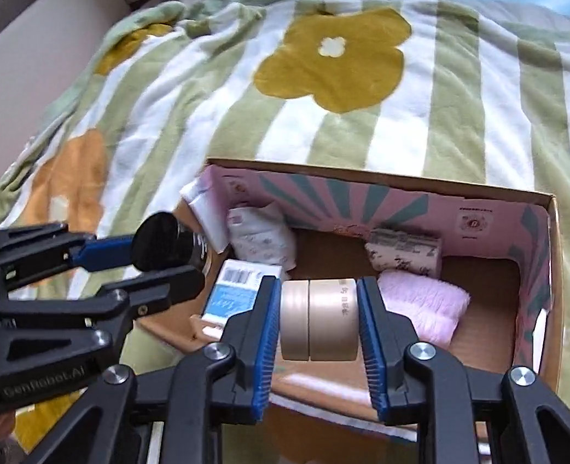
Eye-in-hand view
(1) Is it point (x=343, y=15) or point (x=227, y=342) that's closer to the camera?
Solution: point (x=227, y=342)
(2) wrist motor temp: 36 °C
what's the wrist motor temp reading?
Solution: The wrist motor is reading 36 °C.
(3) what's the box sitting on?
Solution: a striped, floral-patterned fabric, like bedding
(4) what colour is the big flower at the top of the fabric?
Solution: mustard yellow with a white centre
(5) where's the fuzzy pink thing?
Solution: in the cardboard box, on the right
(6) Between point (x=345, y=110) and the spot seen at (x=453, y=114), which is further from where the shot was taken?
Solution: point (x=345, y=110)
